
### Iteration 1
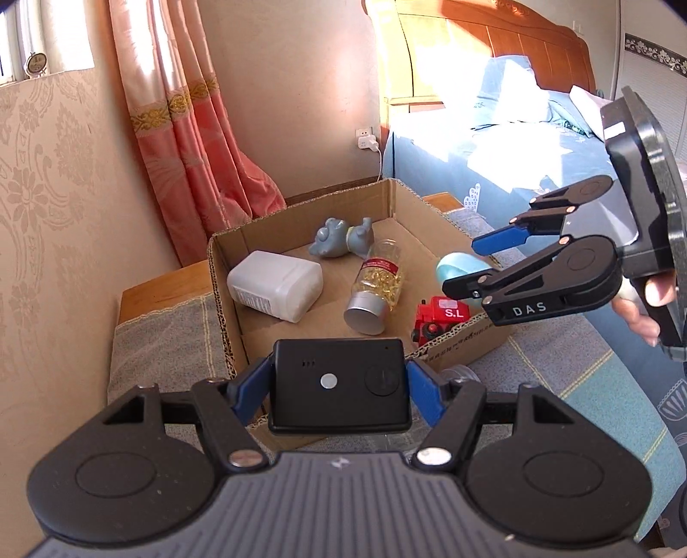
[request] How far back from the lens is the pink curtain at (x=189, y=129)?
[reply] 64.8cm
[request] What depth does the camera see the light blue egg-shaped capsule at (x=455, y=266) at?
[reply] 23.7cm
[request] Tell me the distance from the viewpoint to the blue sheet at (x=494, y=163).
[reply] 83.0cm
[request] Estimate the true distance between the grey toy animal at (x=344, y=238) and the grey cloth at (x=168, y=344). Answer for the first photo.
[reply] 23.9cm

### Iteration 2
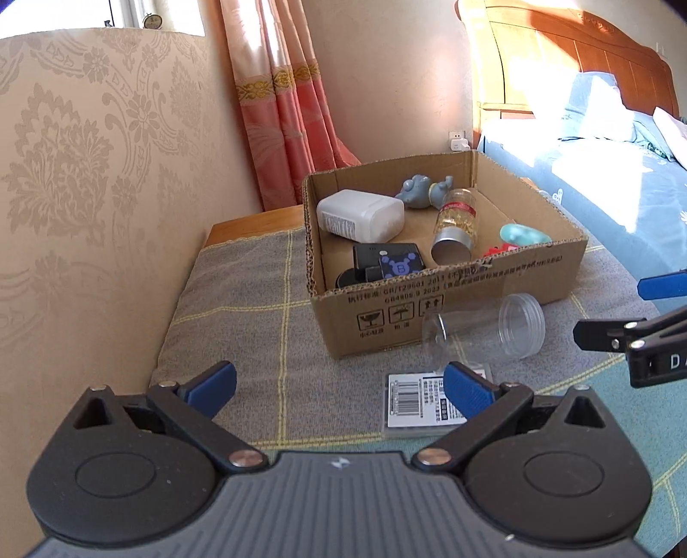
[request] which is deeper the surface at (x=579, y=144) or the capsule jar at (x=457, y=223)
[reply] the surface at (x=579, y=144)
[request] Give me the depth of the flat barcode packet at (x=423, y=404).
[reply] 21.7cm
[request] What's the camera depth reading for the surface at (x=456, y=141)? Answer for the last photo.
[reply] 135.2cm
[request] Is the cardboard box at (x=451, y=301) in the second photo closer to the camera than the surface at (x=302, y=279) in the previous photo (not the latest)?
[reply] yes
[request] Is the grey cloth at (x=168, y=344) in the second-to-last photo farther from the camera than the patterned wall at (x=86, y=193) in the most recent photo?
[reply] yes
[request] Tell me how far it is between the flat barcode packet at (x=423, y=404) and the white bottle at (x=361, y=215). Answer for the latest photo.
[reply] 19.7cm
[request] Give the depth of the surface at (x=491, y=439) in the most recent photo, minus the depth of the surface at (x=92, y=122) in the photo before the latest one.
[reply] -32.2cm
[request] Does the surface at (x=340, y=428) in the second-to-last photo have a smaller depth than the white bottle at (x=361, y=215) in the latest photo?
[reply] yes
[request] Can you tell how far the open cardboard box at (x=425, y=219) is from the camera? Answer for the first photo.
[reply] 36.6cm
